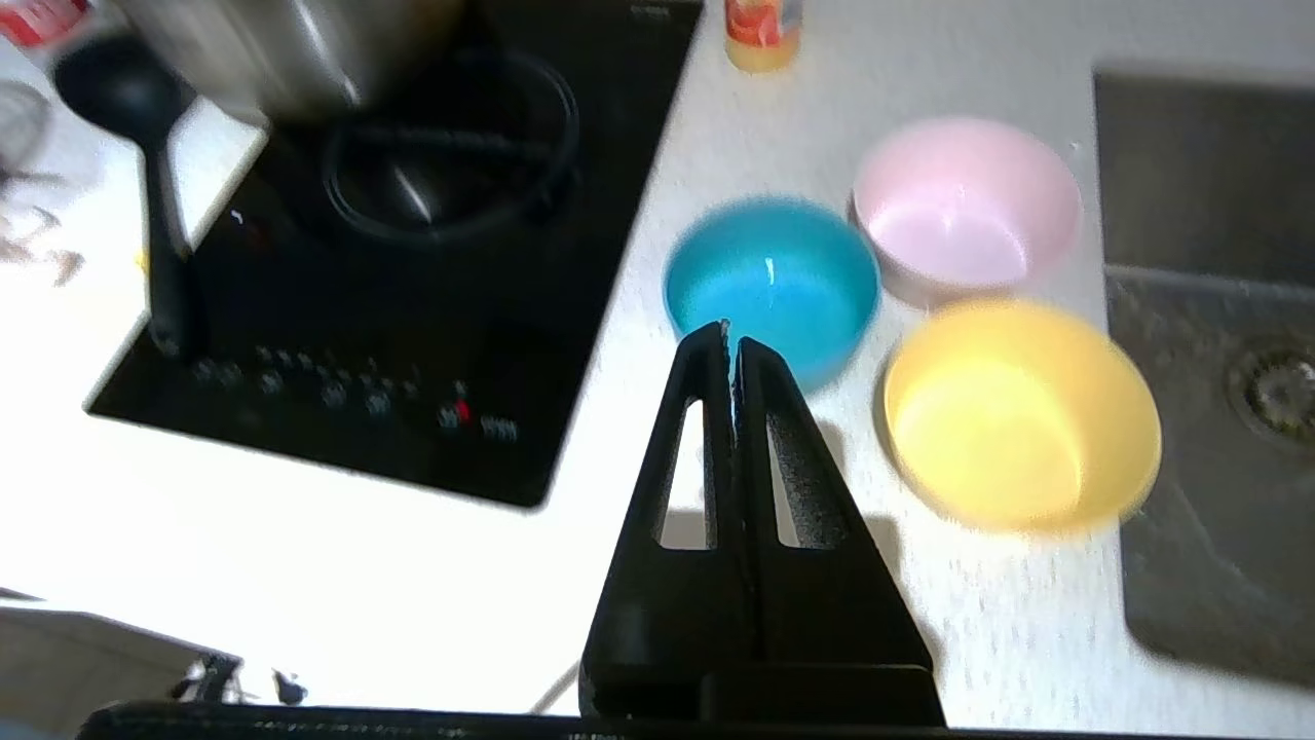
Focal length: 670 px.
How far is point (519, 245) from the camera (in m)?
0.44
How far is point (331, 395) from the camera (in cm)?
40.2
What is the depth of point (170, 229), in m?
0.47
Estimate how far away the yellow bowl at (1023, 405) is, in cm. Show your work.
Physical size: about 11.7 cm
Edge pixels: (1017, 531), (1028, 303)
Size in the image = sqrt((1028 - 1017)^2 + (531 - 303)^2) = 228 px
Distance from the camera = focal length * physical size / size in the image = 670 * 11.7 / 228 = 34.4 cm
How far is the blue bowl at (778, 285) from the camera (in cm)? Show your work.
Physical size: about 11.5 cm
Edge pixels: (683, 238), (865, 329)
Size in the image = sqrt((865 - 683)^2 + (329 - 238)^2) = 203 px
Distance from the camera = focal length * physical size / size in the image = 670 * 11.5 / 203 = 38.0 cm
